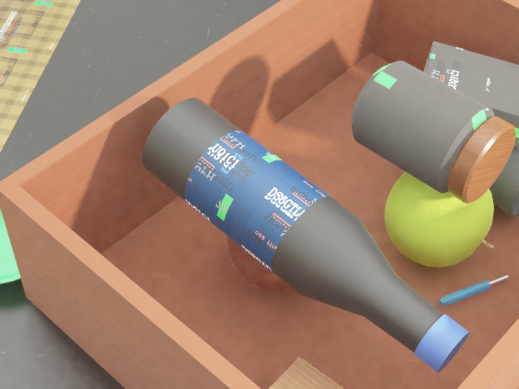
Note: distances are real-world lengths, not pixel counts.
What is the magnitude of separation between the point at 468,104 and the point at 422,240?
102 mm

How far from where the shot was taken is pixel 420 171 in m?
0.581

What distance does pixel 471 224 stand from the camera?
2.009 ft

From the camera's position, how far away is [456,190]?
0.571m

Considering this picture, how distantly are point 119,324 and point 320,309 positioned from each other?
16.7cm

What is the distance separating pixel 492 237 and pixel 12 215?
1.176 feet

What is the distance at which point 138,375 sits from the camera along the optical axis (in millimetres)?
558

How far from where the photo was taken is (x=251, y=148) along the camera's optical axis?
56.1cm

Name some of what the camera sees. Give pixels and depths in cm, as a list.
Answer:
- plug (471, 291): 64.2 cm

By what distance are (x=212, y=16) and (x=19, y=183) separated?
366mm

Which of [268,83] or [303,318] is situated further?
[268,83]

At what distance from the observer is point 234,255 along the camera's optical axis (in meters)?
0.613

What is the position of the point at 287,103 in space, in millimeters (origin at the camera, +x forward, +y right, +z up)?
(756, 24, 78)

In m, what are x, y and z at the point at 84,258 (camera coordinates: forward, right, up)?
(0.514, -0.101, -0.037)

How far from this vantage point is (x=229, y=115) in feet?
2.278

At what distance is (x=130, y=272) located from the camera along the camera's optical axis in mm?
652

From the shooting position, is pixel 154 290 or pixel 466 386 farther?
pixel 154 290

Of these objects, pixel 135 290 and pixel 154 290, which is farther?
pixel 154 290
